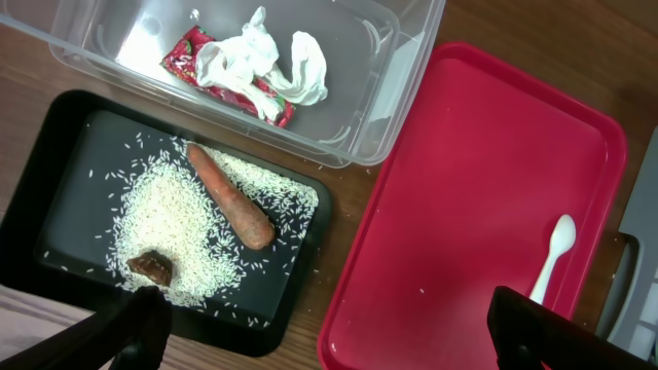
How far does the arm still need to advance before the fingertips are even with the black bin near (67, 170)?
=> 9.0in
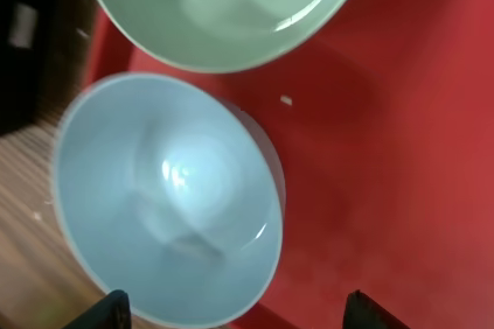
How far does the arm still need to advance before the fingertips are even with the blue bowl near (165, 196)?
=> 4.9in
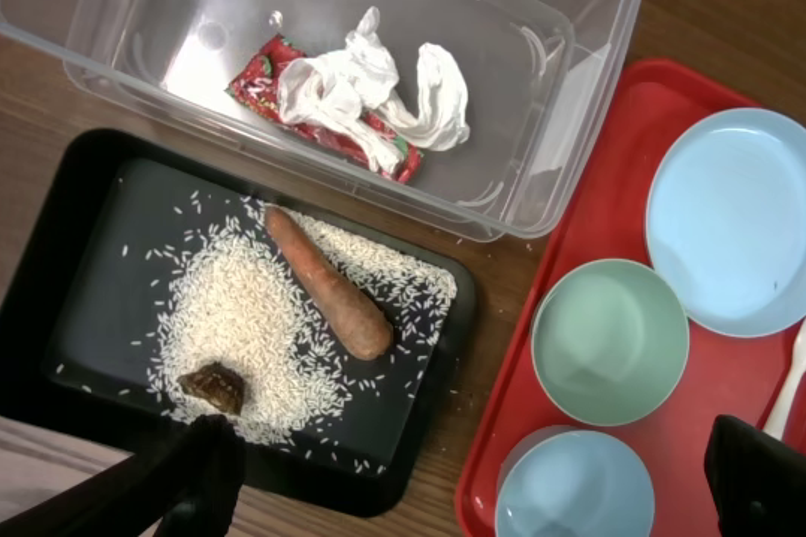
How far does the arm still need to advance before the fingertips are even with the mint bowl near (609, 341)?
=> 10.0in
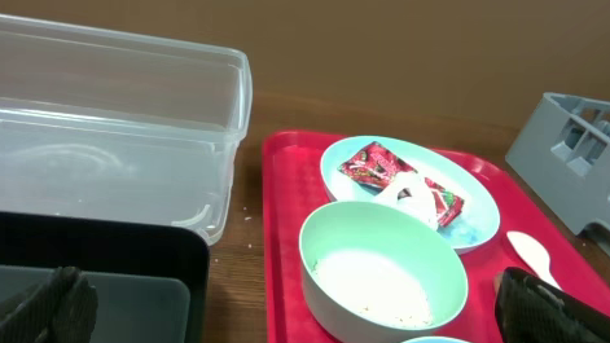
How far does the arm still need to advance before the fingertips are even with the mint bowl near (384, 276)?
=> 7.2in
